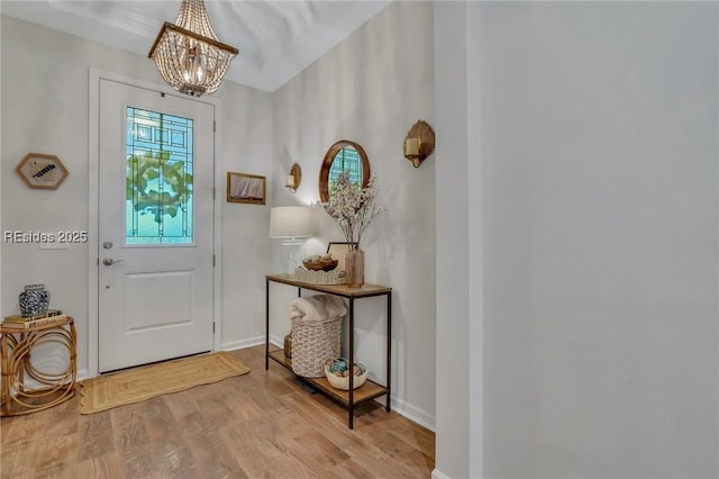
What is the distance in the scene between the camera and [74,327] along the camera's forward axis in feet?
8.52

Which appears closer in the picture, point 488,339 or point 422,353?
point 488,339

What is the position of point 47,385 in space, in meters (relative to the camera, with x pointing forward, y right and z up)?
(2.53, -2.30, -1.07)

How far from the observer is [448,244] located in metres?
1.51

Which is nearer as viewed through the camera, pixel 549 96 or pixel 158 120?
pixel 549 96

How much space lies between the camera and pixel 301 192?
127 inches

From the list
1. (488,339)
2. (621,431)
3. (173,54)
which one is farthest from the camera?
(173,54)

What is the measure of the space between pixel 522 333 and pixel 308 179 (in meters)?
2.30

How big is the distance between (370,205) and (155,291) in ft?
6.94

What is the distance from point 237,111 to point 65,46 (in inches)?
53.3

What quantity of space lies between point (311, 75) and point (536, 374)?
2933 millimetres

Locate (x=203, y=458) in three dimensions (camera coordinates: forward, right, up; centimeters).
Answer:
(177, -80, -112)

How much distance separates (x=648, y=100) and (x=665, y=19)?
23 cm

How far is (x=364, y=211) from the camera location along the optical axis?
2.46 meters

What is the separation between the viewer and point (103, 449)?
1834 millimetres

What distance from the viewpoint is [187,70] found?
2.01 metres

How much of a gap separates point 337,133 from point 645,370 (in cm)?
239

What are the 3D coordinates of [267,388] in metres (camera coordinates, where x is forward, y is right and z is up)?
(2.59, -0.69, -1.12)

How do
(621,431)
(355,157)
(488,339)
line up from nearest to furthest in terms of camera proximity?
(621,431)
(488,339)
(355,157)

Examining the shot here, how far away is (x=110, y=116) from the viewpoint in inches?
112

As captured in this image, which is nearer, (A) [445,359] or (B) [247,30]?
(A) [445,359]

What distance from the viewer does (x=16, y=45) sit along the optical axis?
2514mm

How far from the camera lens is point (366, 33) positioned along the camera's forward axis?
253 cm
